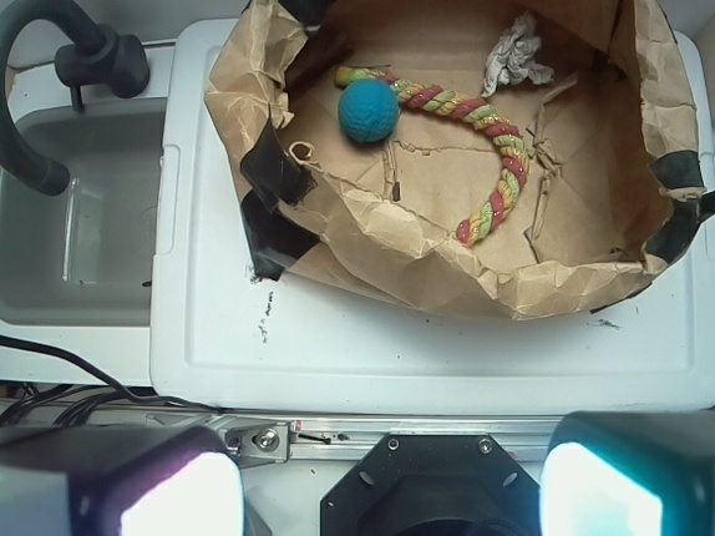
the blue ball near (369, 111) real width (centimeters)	4.2
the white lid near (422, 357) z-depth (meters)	0.286
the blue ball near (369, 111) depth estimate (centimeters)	27.6
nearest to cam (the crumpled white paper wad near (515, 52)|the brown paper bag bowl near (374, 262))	brown paper bag bowl
